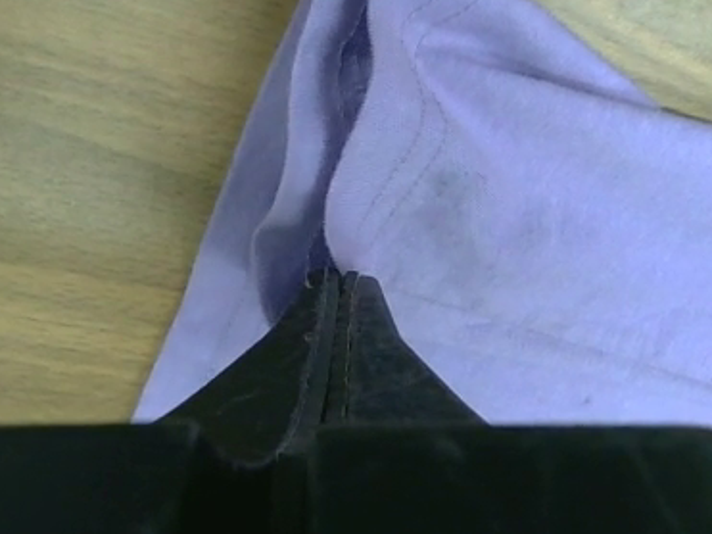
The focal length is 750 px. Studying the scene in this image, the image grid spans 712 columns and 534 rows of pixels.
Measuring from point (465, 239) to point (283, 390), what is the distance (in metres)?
0.100

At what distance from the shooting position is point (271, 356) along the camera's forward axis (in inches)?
3.95

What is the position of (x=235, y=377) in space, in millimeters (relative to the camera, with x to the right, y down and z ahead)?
(-15, 13, 93)

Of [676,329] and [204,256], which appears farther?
[676,329]

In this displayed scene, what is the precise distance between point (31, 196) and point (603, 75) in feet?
0.423

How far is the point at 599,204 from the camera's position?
0.178 m

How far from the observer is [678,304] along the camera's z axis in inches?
7.63

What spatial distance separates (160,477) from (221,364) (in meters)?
0.152

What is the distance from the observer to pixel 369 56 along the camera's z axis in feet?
0.513

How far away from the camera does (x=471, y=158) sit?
0.558 ft

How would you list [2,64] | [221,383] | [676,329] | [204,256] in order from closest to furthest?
[221,383]
[2,64]
[204,256]
[676,329]

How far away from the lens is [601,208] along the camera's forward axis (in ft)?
0.587

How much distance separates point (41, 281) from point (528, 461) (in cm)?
15.9

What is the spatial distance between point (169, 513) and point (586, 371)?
0.178 metres

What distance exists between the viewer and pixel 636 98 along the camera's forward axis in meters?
0.169

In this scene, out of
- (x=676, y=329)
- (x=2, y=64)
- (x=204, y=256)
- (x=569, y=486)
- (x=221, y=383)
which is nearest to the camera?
(x=569, y=486)

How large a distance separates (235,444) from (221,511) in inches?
0.99

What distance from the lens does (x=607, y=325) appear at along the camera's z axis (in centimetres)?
19.5

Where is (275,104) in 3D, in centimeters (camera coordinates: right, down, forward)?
(-1.7, -3.5, 15.9)

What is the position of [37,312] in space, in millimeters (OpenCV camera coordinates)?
(-73, 10, 175)

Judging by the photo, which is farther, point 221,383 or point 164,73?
point 164,73

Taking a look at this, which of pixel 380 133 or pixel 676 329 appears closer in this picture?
pixel 380 133

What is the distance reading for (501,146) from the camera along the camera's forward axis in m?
0.169
